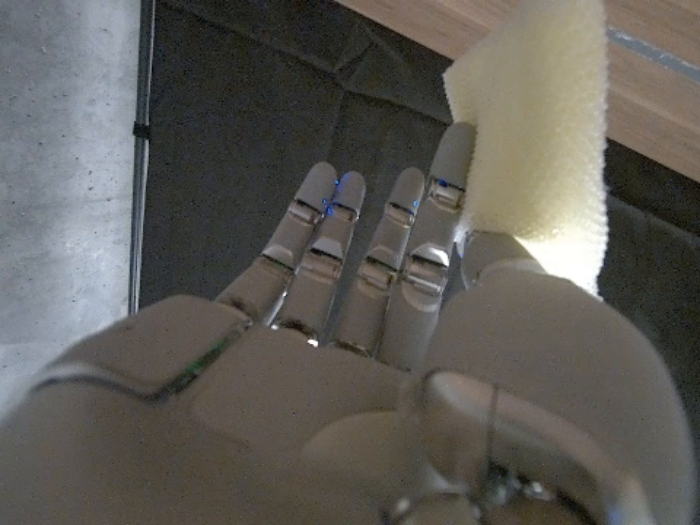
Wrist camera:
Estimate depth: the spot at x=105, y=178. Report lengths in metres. 0.766
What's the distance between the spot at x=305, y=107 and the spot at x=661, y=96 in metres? 0.492
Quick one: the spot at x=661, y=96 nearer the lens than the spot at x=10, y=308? Yes
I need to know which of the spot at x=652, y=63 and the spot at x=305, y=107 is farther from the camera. spot at x=305, y=107
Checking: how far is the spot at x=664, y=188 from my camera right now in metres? 0.476
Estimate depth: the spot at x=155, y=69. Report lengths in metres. 0.654
